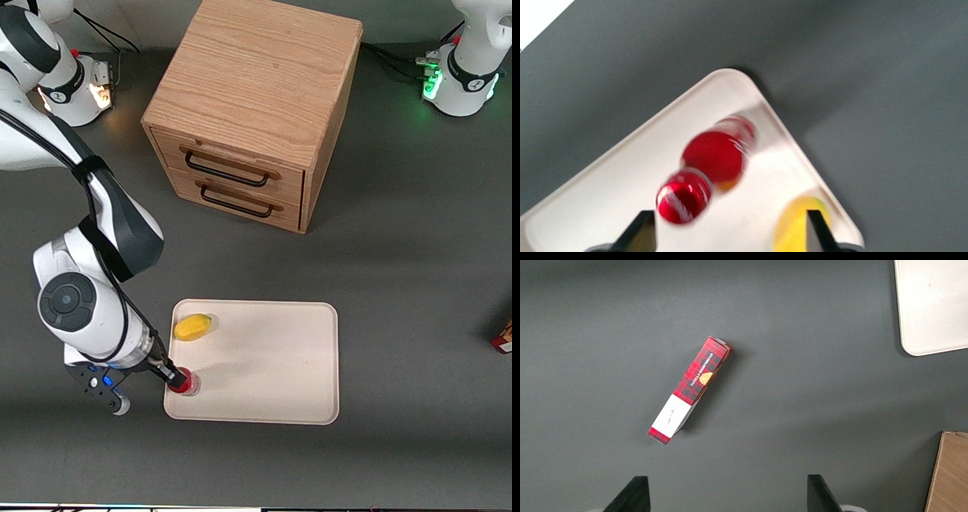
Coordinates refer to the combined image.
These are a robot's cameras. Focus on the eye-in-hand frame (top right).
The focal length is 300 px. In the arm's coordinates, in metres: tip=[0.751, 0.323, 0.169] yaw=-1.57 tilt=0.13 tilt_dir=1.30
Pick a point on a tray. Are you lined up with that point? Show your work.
Tray: pixel (587, 198)
Going straight down, the gripper lands at: (758, 149)
Error right in the picture ~ -0.207 m
Error up in the picture ~ -0.060 m
Picture right, in the arm's axes = (cos(yaw), sin(yaw)) = (cos(-1.57), sin(-1.57)) = (0.001, -1.000)
Picture up, in the arm's axes = (-sin(yaw), cos(yaw)) = (1.000, 0.001)
Move = error right * picture right + error up * picture up = -0.207 * (0.001, -1.000) + (-0.060) * (1.000, 0.001) = (-0.060, 0.207) m
Target = tip + move = (0.751, 0.323) + (-0.060, 0.207) = (0.691, 0.530) m
Distance to move = sqrt((-0.060)**2 + 0.207**2) = 0.216 m
Lined up (within 0.02 m)? 0.216 >= 0.02, so no
